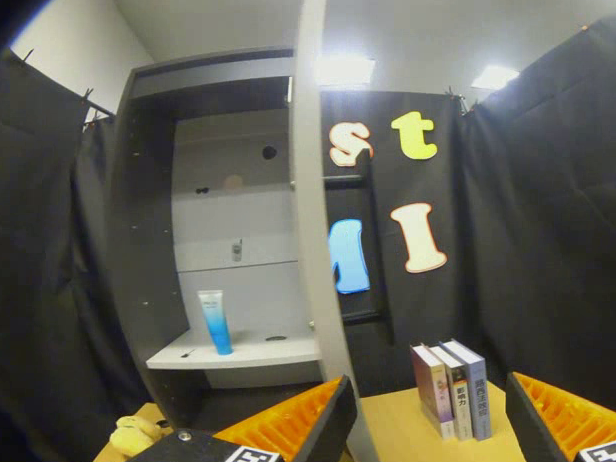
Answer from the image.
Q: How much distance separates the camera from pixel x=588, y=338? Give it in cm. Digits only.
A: 64.1
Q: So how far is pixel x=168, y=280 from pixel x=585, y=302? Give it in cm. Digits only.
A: 113.7
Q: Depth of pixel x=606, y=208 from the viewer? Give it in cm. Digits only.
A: 60.1
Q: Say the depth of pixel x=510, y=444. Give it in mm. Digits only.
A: 440
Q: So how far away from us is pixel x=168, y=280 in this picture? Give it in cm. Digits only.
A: 74.4
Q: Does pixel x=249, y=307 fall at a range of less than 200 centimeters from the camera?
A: Yes
